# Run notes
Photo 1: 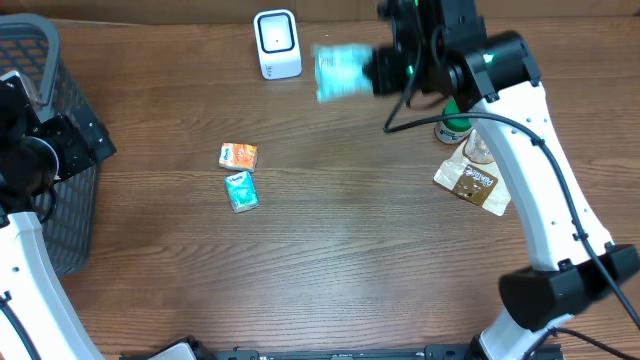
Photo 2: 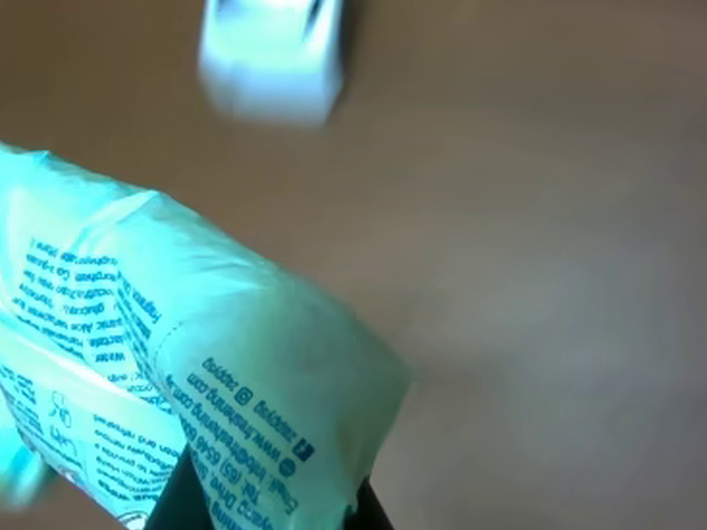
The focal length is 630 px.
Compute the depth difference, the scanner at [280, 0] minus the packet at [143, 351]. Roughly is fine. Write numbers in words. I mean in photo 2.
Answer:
thirty centimetres
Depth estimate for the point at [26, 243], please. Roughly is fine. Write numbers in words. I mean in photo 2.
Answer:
nine centimetres
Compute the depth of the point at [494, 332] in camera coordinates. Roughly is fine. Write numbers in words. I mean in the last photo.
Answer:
thirty-nine centimetres
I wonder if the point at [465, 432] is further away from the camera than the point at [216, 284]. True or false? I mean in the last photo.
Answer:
true
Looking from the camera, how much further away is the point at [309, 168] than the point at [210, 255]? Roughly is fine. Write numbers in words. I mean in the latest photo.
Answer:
thirty-five centimetres
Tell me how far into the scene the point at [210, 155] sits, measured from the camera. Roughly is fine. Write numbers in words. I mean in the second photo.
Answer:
forty-five centimetres
